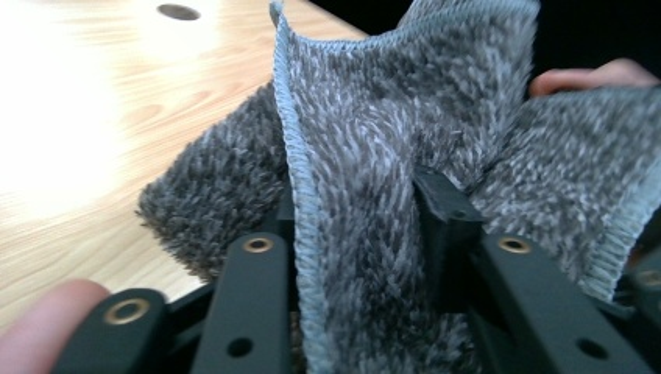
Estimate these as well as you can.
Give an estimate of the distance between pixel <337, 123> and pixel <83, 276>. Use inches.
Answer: about 6.2 inches
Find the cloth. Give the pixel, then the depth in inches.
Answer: <374, 156>, 3.7 inches
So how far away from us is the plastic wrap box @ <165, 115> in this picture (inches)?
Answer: no plastic wrap box in view
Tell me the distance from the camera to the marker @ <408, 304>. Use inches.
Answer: not in the image
